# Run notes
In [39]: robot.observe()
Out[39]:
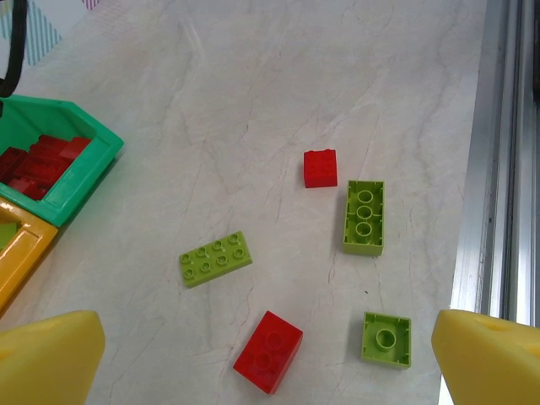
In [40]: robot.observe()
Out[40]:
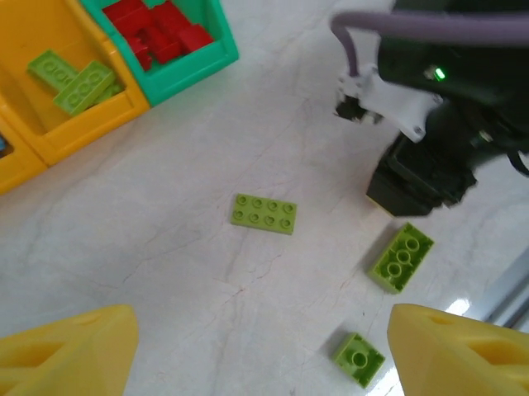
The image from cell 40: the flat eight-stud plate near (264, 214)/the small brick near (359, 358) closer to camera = the small brick
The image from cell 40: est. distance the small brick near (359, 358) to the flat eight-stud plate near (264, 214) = 15 cm
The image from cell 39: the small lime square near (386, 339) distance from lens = 23 cm
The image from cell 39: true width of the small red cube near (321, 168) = 3 cm
